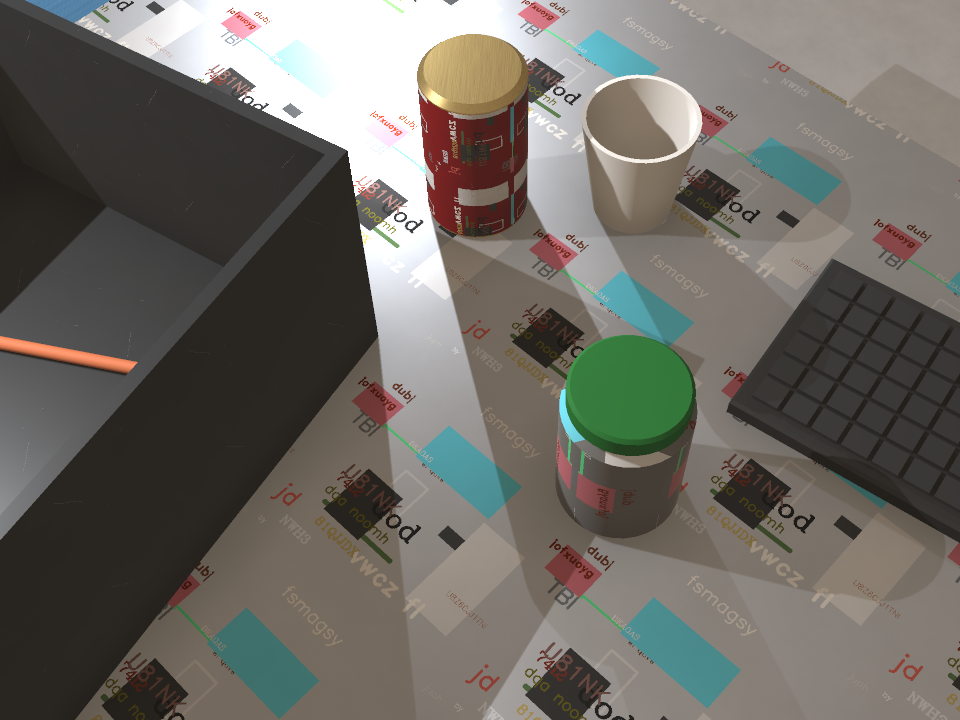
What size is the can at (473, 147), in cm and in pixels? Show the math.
Real size ≈ 13.1 cm
Edges: (473, 34), (473, 236)
Apparent size = 236 - 34 = 202 px
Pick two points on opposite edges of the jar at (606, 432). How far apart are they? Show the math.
Real size ≈ 6.7 cm
Edges: (558, 421), (688, 451)
Apparent size = √((688 - 558)² + (451 - 421)²) = 133 px
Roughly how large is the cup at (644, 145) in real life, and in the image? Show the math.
Real size ≈ 9.7 cm
Edges: (635, 75), (655, 226)
Apparent size = √((655 - 635)² + (226 - 75)²) = 152 px
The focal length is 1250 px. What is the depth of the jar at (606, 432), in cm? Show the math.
Distance from the camera = focal length · real size / apparent size = 1250 · 6.7 / 133 = 63.0 cm
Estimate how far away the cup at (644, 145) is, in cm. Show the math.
Distance from the camera = focal length · real size / apparent size = 1250 · 9.7 / 152 = 79.8 cm
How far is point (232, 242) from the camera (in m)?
0.78
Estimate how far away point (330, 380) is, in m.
0.75
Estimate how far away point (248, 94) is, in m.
0.90
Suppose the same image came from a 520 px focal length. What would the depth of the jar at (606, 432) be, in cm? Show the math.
Distance from the camera = focal length · real size / apparent size = 520 · 6.7 / 133 = 26.2 cm
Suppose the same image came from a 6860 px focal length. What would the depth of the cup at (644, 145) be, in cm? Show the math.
Distance from the camera = focal length · real size / apparent size = 6860 · 9.7 / 152 = 437.8 cm
